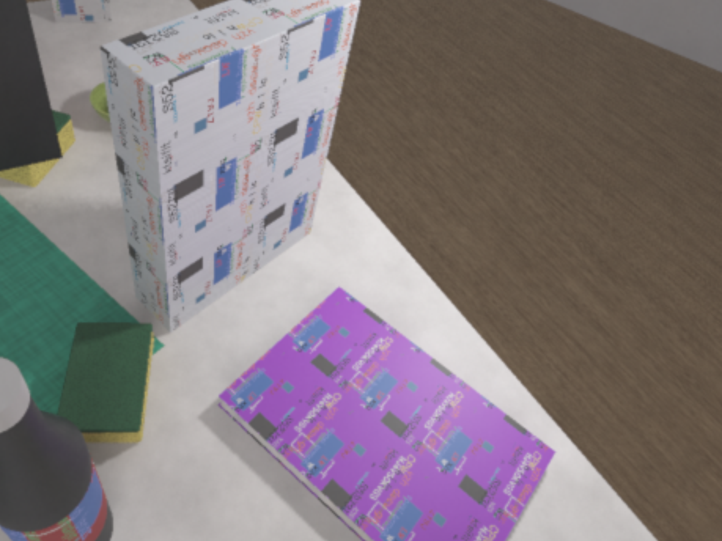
Prompt: Out of the point at 403,537 and the point at 636,261, which one is the farther away? Format: JSON
Response: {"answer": "point at 636,261"}

Prompt: Does the camera see the book at 392,447 at a greater distance than the bottle at 32,469? Format: JSON
Response: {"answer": true}

Prompt: Given 0.7 m, is the point at 378,532 nearer the camera than that? Format: JSON
Response: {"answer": true}

Prompt: What is the depth separation between the point at 250,51 and the point at 416,324, the farther of the two, in meters? Format: JSON
Response: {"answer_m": 0.227}

